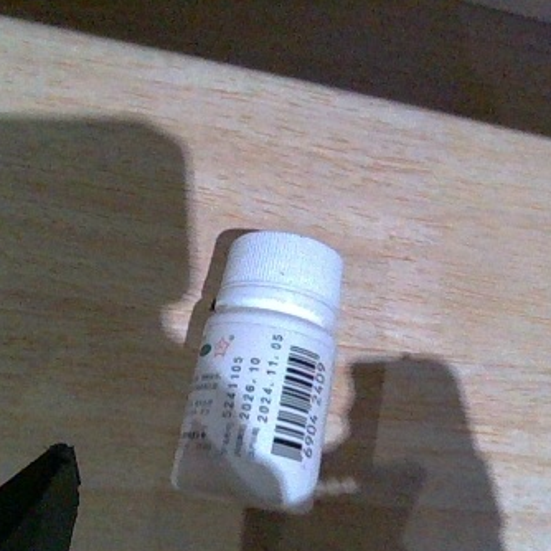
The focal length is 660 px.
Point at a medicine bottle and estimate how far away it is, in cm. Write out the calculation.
Location: (263, 372)
Edge pixels: (240, 501), (293, 234)
Apparent size = √((293 - 240)² + (501 - 234)²) = 272 px
Physical size ≈ 5.6 cm
Depth = focal length × physical size / apparent size = 660 × 5.6 / 272 = 13.6 cm
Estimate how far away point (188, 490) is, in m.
0.129
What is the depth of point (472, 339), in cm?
17.1
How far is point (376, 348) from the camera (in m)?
0.164
